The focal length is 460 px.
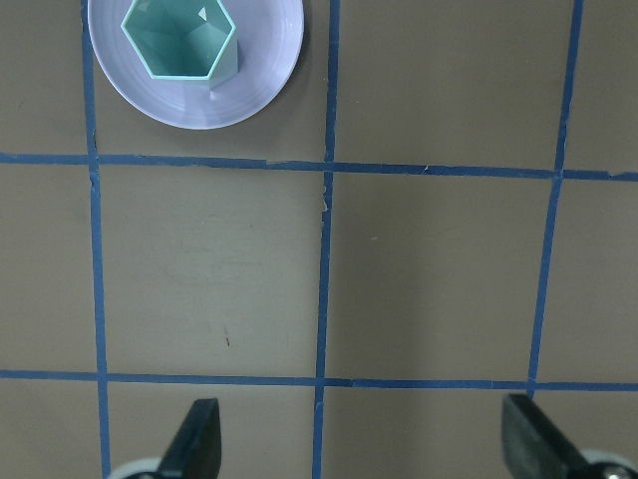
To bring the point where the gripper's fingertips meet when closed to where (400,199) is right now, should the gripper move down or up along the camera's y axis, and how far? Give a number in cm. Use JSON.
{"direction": "up", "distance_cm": 10.2}

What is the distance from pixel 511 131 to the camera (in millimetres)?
477

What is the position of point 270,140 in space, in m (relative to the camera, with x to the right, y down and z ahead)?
(-0.052, -0.104, 0.474)

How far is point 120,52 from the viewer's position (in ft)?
1.460

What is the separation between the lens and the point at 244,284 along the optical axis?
499 mm

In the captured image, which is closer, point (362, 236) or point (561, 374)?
point (362, 236)

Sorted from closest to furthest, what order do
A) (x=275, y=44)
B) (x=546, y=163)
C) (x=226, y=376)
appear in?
(x=275, y=44) < (x=546, y=163) < (x=226, y=376)

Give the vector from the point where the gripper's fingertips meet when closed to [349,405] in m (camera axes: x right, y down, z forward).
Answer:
(0.019, 0.129, 0.366)

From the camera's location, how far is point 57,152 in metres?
0.471

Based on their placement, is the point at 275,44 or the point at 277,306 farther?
the point at 277,306

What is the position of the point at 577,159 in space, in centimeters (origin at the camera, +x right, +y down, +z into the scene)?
(26.8, -8.6, 48.4)

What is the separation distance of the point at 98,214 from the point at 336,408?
0.335m

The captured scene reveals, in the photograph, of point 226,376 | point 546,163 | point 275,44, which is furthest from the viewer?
point 226,376

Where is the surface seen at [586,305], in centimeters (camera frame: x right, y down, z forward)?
(29.4, 7.2, 51.2)

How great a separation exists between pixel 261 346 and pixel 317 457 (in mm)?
149

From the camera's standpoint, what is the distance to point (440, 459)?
540mm

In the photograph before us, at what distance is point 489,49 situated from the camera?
1.517ft

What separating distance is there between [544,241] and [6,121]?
1.881 feet

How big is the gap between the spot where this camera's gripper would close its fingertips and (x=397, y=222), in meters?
0.347

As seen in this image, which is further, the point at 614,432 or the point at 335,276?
the point at 614,432

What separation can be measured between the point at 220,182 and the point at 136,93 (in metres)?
0.115

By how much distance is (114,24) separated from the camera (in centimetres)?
44.2

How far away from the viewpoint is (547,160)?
48.3 cm

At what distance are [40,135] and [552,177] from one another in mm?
531

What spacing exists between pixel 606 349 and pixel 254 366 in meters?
0.398

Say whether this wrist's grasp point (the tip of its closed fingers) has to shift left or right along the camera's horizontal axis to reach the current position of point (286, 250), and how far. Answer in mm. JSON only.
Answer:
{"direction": "left", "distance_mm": 50}

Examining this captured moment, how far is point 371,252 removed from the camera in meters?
0.497
